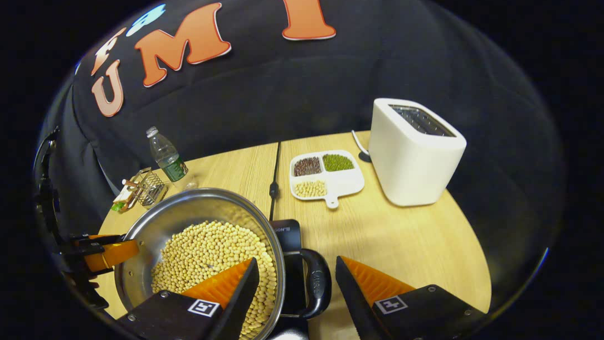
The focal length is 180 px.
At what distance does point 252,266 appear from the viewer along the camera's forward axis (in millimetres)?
115

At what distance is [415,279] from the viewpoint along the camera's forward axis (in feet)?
0.526

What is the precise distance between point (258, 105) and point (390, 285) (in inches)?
21.67

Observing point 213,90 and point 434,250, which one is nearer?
point 434,250

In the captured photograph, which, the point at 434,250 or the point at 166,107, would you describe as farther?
the point at 166,107

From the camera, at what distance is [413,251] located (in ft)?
0.650

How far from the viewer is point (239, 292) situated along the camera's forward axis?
78mm

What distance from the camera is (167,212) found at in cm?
20.9

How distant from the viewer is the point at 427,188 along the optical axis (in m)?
0.227

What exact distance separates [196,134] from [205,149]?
0.071m

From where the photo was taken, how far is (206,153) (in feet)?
1.868

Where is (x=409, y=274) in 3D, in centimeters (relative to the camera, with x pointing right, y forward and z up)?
(15.1, 17.0, -15.6)

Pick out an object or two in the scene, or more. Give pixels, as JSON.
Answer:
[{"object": "toaster", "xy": [413, 154]}]

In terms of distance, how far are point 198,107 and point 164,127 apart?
0.162 metres

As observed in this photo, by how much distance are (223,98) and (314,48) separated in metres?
0.315

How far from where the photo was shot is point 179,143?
20.51 inches

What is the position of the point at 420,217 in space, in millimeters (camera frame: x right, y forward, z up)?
(200, 241, -85)

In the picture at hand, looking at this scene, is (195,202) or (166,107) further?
(166,107)
